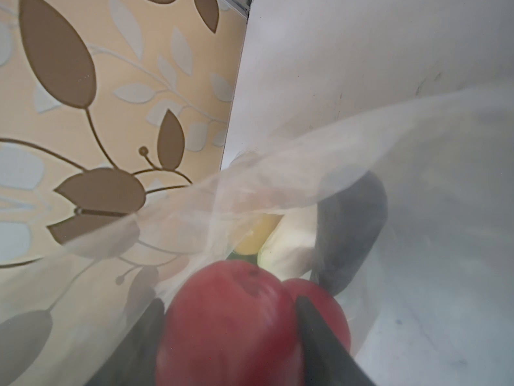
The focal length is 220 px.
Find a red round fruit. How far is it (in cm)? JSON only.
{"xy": [231, 338], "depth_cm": 6.9}
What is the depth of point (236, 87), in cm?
42.9
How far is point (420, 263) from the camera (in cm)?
17.1
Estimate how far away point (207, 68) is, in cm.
47.2
